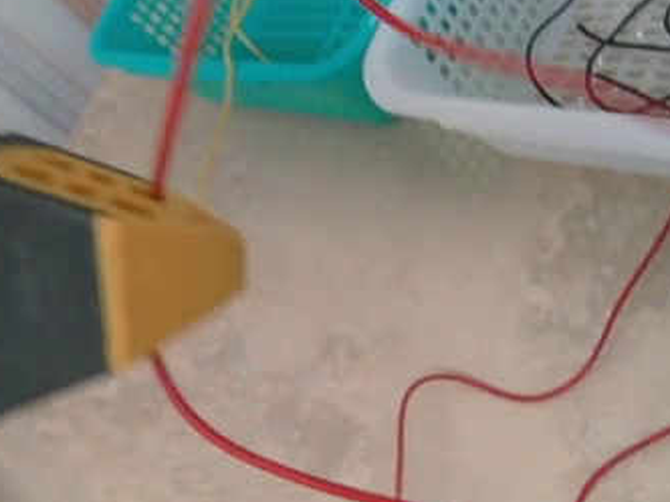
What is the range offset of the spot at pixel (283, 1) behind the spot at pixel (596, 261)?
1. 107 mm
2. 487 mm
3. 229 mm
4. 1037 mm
3.

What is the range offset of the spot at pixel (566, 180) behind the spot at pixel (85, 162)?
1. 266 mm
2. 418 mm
1.

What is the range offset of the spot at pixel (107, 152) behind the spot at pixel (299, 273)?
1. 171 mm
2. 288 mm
1.

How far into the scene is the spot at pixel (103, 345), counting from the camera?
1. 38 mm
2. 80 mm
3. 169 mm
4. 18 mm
3.

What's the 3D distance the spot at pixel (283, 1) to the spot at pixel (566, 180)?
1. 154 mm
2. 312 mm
2.

